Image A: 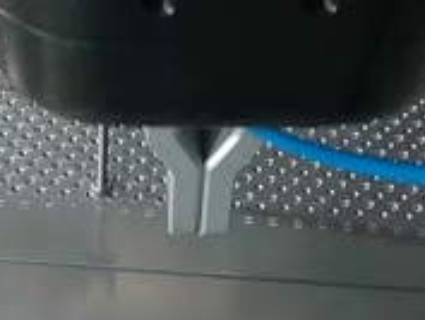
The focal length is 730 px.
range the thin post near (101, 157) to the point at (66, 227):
61 mm
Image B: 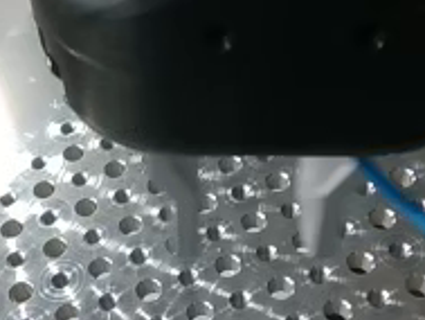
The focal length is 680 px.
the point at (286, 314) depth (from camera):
220 mm
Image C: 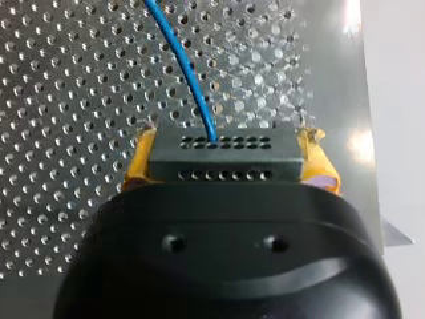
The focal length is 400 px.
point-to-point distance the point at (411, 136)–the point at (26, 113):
351 mm
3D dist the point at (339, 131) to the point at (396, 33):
96 mm
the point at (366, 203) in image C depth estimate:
358 mm
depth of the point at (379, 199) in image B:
245 mm
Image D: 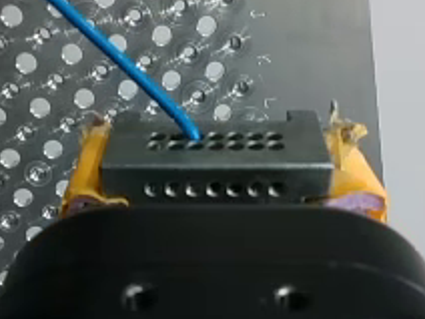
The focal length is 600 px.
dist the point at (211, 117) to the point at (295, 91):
41 mm
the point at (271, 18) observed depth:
268 mm
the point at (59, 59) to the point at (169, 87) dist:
50 mm
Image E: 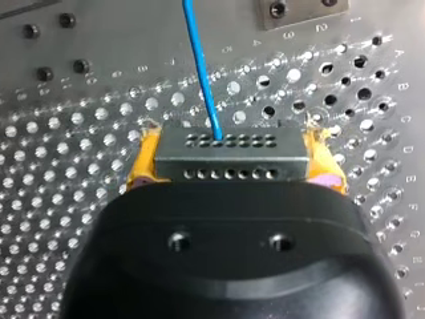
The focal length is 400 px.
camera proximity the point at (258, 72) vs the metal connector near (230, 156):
the metal connector near (230, 156)
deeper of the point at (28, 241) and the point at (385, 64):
the point at (28, 241)
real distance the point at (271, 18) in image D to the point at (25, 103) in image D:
116 mm
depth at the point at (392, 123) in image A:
690 mm
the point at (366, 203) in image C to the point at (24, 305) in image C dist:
338 mm
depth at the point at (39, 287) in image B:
234 mm
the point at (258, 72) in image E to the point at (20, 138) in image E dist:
193 mm
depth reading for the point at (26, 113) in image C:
370 mm
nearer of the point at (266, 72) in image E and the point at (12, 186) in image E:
the point at (266, 72) in image E
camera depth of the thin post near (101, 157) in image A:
562 mm
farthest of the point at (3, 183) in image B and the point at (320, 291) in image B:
the point at (3, 183) in image B
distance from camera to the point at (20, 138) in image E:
316 mm
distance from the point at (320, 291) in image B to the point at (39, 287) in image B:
96 mm
